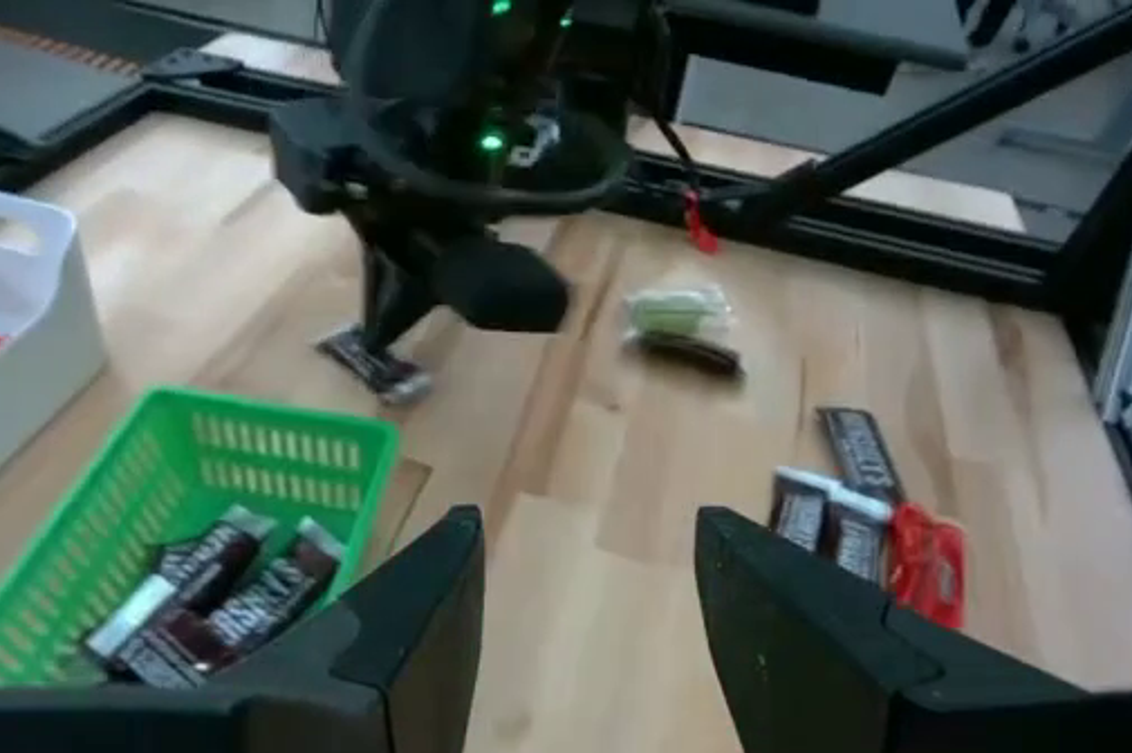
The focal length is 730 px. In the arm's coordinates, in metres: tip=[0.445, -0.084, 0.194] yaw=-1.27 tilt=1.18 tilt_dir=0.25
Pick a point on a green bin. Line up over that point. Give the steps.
Green bin: pixel (209, 451)
Going straight down, the gripper lands: below the picture
Gap right in the picture ≈ -0.134 m
Gap up in the picture ≈ 0.158 m
Picture right, in the arm's axes = (cos(yaw), sin(yaw)) = (cos(-1.27), sin(-1.27)) = (0.296, -0.955)
Picture up, in the arm's axes = (-sin(yaw), cos(yaw)) = (0.955, 0.296)
Move = gap right · picture right + gap up · picture up = -0.134 · (0.296, -0.955) + 0.158 · (0.955, 0.296) = (0.111, 0.175) m
Target = tip + move = (0.445, -0.084) + (0.111, 0.175) = (0.556, 0.091) m
Length of the move = √(0.111² + 0.175²) = 0.207 m
Lined up to begin with (within 0.02 m)? 0.207 ≥ 0.02, so no
